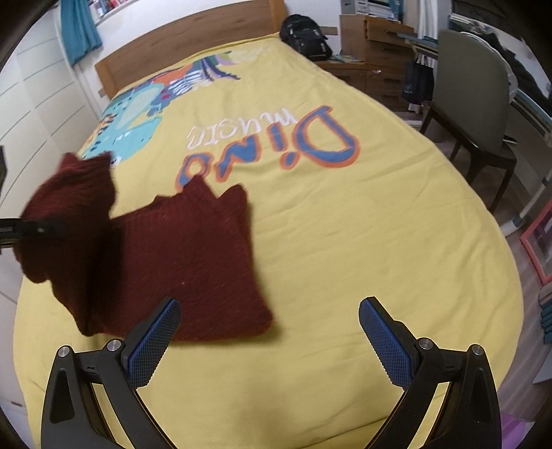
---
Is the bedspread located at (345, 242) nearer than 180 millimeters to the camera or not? No
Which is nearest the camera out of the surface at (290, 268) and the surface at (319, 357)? The surface at (319, 357)
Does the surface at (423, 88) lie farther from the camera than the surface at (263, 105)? Yes
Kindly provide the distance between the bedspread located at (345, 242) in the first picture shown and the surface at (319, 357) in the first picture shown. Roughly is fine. 142 millimeters
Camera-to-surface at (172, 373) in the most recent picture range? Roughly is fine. 197 millimeters
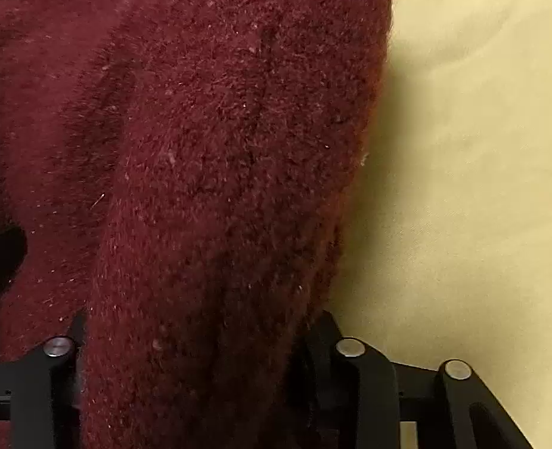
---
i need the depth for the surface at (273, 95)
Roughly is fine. 72 millimeters
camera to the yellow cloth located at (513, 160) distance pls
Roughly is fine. 126 millimeters
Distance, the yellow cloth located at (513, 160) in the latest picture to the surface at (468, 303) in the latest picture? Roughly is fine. 58 millimeters
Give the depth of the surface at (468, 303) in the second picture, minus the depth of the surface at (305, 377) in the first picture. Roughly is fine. -57 millimeters
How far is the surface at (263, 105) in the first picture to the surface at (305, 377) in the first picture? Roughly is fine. 619 millimeters
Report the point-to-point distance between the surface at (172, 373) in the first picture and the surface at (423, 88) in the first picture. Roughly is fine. 1889 millimeters
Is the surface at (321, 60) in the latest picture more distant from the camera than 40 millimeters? Yes
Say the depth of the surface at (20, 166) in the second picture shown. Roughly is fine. 119 millimeters
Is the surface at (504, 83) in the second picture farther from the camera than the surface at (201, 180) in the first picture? No
